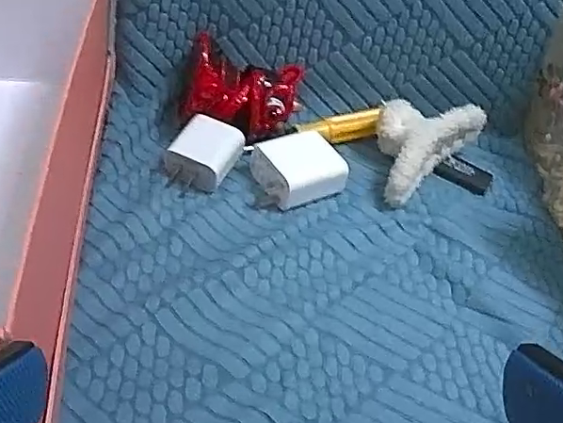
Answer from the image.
Q1. Can you tell whether the white charger at [297, 167] is broader than 1 inch?
A1. Yep.

Q2. Distance of the fluffy white toy at [418, 141] from the lens? I need it in inches. Digits only.
A2. 20.3

Q3. What's the as-the-crow-flies distance from the white charger at [297, 167] to the fluffy white toy at [418, 141]? I need it in inches. Digits only.
A3. 3.8

